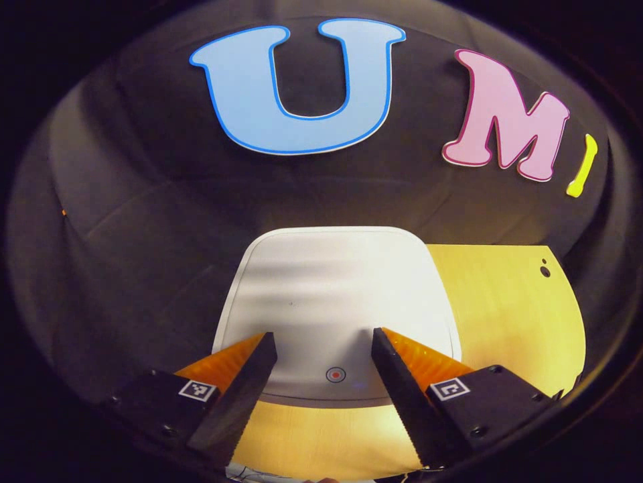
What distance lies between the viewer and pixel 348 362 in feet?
0.485

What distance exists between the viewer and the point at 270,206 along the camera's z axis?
0.488 meters

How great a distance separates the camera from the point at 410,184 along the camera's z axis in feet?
1.340

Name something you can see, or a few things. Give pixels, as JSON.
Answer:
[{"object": "light wooden desktop", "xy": [513, 314]}]

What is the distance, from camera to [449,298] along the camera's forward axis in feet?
1.550

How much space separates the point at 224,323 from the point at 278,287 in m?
0.072

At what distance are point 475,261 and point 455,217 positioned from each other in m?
0.202

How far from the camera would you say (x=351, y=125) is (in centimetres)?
30.3

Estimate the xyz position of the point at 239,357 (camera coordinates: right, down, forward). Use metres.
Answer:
(-0.050, 0.079, 0.106)

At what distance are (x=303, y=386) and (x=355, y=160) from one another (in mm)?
390

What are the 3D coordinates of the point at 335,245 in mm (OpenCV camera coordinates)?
(16, 5, 251)

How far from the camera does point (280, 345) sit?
0.539ft

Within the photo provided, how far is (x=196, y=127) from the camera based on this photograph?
0.296 m

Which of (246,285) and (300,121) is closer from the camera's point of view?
(246,285)

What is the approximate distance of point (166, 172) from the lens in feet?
1.237

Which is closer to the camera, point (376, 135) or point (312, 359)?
point (312, 359)

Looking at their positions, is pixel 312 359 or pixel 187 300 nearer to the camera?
pixel 312 359

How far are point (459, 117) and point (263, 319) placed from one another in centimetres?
45.2
